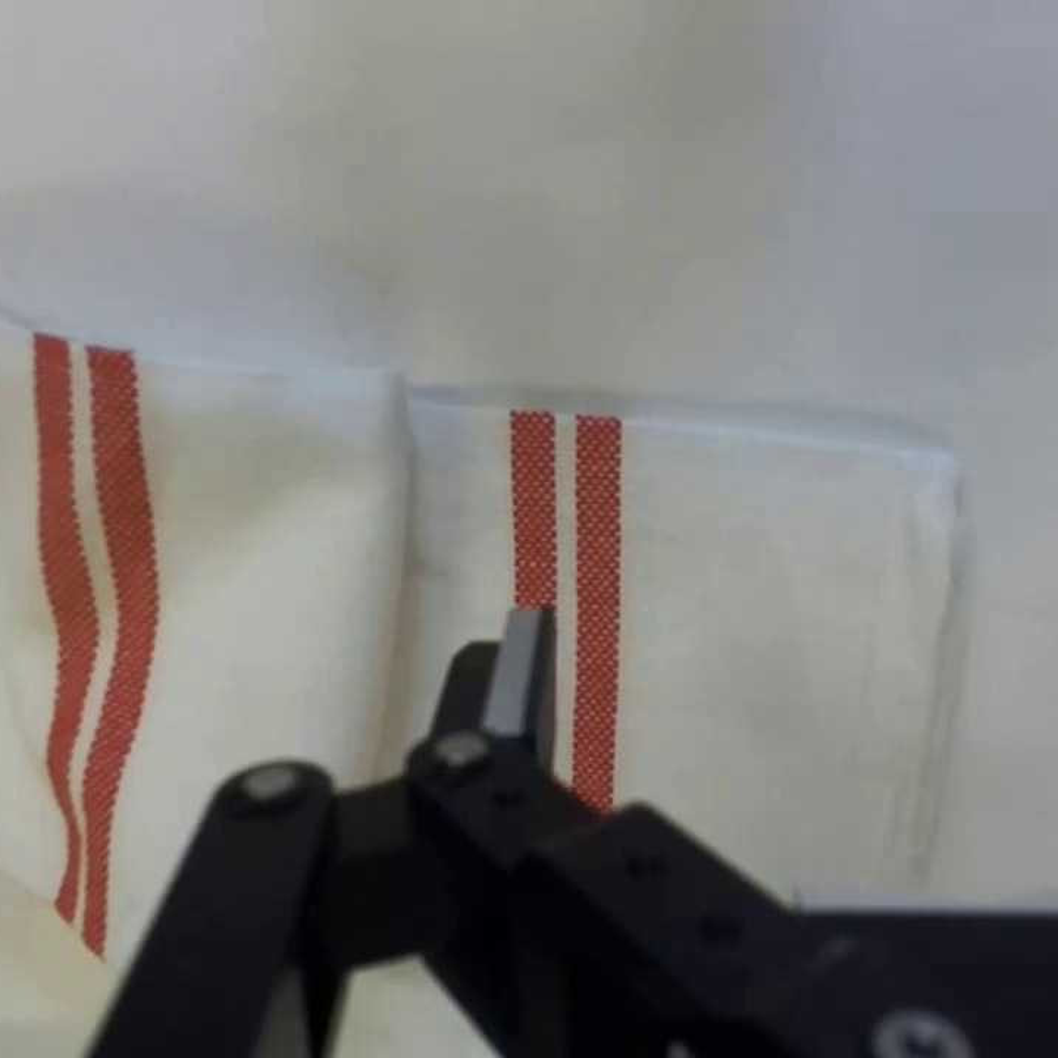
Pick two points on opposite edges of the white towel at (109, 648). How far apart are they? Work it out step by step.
Real size ≈ 13.4 cm
Edge pixels: (79, 931), (140, 357)
Size in the image = √((140 − 79)² + (931 − 357)²) = 577 px
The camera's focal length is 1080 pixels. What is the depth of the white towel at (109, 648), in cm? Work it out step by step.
Distance from the camera = focal length × real size ÷ size in the image = 1080 × 13.4 ÷ 577 = 25.1 cm
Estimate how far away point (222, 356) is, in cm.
25.2
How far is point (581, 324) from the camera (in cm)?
23.4
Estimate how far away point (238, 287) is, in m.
0.248
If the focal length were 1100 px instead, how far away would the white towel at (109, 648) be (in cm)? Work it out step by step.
Distance from the camera = focal length × real size ÷ size in the image = 1100 × 13.4 ÷ 577 = 25.5 cm
